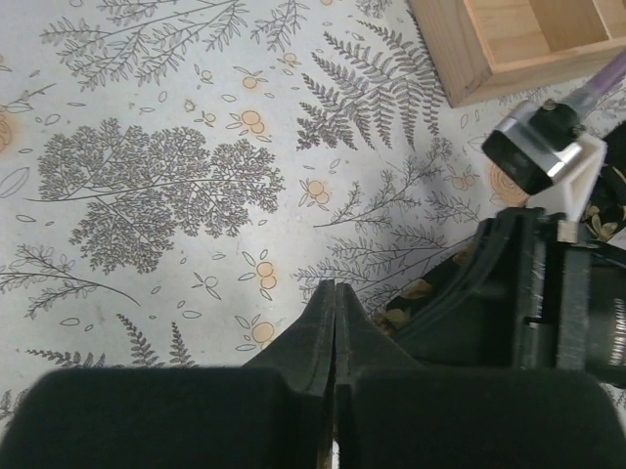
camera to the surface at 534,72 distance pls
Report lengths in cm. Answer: 28.5 cm or so.
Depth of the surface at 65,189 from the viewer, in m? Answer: Its depth is about 0.237 m.
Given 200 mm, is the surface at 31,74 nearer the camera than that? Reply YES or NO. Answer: NO
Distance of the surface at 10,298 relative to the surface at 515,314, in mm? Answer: Approximately 244 mm.
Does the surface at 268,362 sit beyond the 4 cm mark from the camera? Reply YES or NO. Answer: YES
